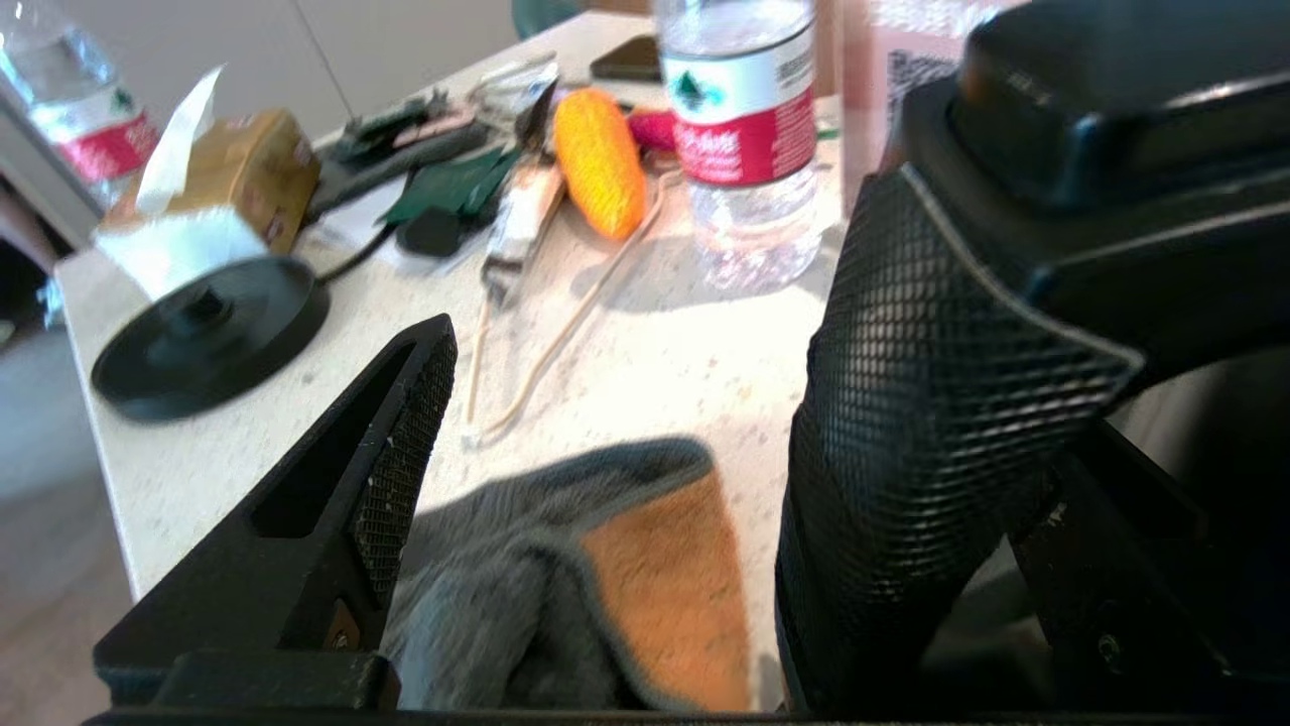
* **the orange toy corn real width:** 4.7cm
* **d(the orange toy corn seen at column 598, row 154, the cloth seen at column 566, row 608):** 28.8cm
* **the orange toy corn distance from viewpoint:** 39.3cm
